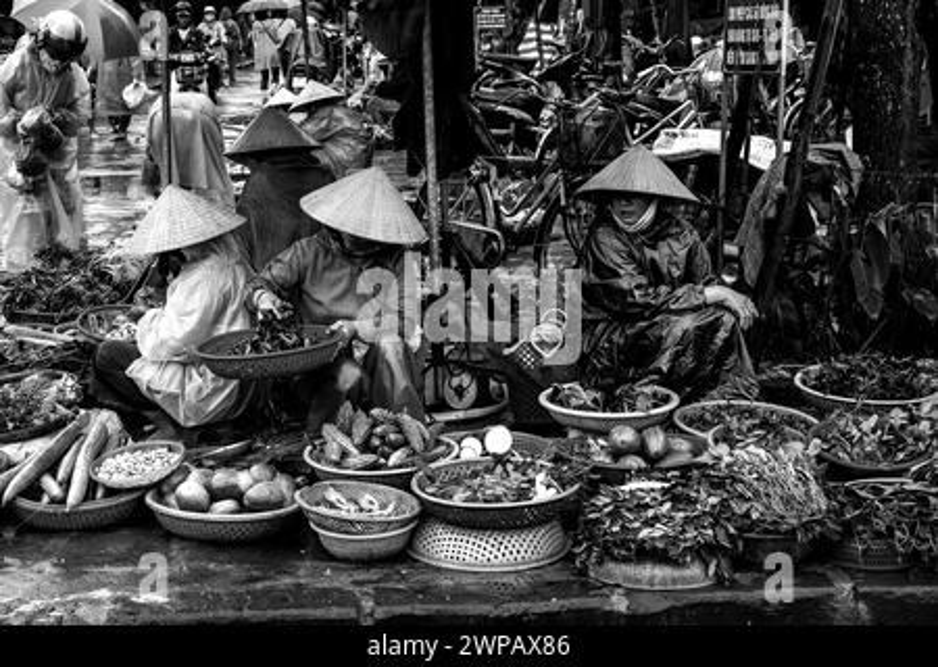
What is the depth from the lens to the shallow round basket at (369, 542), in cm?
430.1
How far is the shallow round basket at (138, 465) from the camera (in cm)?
467.0
